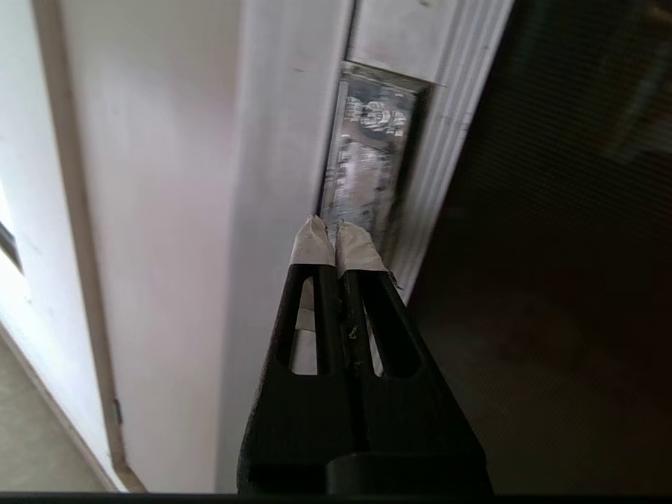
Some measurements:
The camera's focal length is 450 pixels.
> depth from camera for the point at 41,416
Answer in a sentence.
The distance between the lens and the point at 41,416 is 4.9 ft.
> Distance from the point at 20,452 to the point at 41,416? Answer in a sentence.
Between the point at 41,416 and the point at 20,452, the distance is 0.4 ft.
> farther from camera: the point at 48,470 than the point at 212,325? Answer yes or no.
Yes
